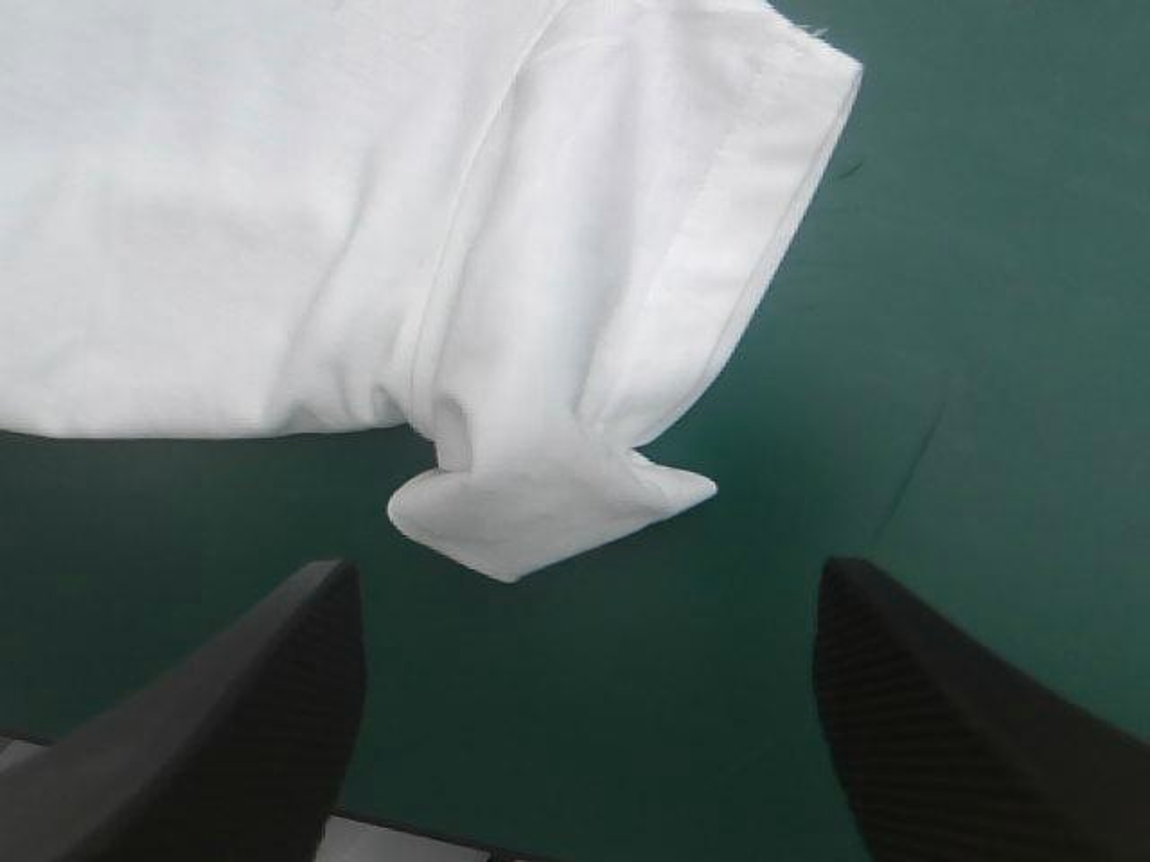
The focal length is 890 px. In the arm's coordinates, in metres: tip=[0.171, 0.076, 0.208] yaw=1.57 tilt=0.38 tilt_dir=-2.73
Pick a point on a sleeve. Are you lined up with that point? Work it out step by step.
Sleeve: at (719, 218)
Where the gripper would land: (643, 512)
Gap right in the picture: about 0.018 m
Gap up in the picture: about 0.078 m
Picture right, in the arm's axes = (cos(yaw), sin(yaw)) = (cos(1.57), sin(1.57)) = (0.001, 1.000)
Picture up, in the arm's axes = (-sin(yaw), cos(yaw)) = (-1.000, 0.001)
Move = gap right * picture right + gap up * picture up = 0.018 * (0.001, 1.000) + 0.078 * (-1.000, 0.001) = (-0.078, 0.018) m
Target = tip + move = (0.171, 0.076) + (-0.078, 0.018) = (0.093, 0.094) m
Distance to move = sqrt((-0.078)^2 + 0.018^2) = 0.080 m
Lined up (within 0.02 m)? 0.080 >= 0.02, so no
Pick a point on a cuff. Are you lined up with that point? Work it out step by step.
Cuff: at (541, 510)
Where the gripper would land: (643, 512)
Gap right in the picture: about -0.025 m
Gap up in the picture: about 0.000 m
Picture right, in the arm's axes = (cos(yaw), sin(yaw)) = (cos(1.57), sin(1.57)) = (0.001, 1.000)
Picture up, in the arm's axes = (-sin(yaw), cos(yaw)) = (-1.000, 0.001)
Move = gap right * picture right + gap up * picture up = -0.025 * (0.001, 1.000) + 0.000 * (-1.000, 0.001) = (0.000, -0.025) m
Target = tip + move = (0.171, 0.076) + (0.000, -0.025) = (0.171, 0.051) m
Distance to move = sqrt(0.000^2 + (-0.025)^2) = 0.025 m
Lined up (within 0.02 m)? 0.025 >= 0.02, so no
